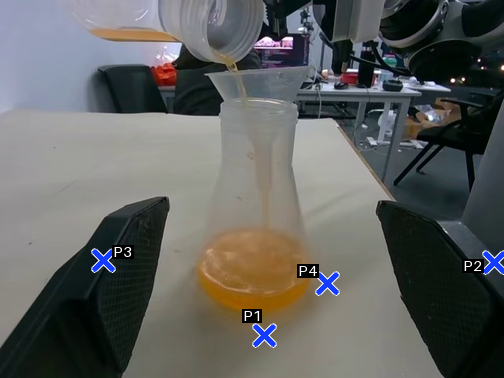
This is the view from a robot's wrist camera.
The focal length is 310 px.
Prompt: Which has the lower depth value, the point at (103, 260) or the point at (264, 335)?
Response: The point at (103, 260) sits closer.

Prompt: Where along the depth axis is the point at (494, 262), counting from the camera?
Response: Somewhere near 0.062m.

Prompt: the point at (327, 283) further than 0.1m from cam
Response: Yes.

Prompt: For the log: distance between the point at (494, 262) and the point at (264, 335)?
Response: I get 0.152m.

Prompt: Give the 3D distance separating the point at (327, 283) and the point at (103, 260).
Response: It comes to 0.195m.

